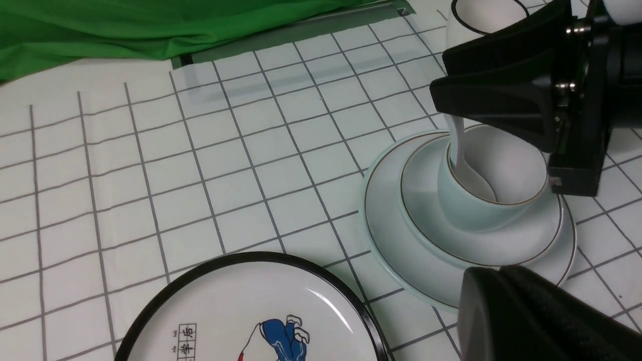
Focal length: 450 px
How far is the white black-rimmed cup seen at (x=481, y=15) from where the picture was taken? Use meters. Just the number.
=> 0.467
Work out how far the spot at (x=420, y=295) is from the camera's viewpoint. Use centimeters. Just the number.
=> 34.3
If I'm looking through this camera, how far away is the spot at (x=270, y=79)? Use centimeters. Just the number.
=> 49.2
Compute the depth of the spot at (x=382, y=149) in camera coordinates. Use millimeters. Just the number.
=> 447
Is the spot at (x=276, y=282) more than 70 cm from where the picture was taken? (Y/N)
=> N
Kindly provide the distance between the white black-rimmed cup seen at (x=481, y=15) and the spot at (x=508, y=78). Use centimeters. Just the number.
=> 27.6
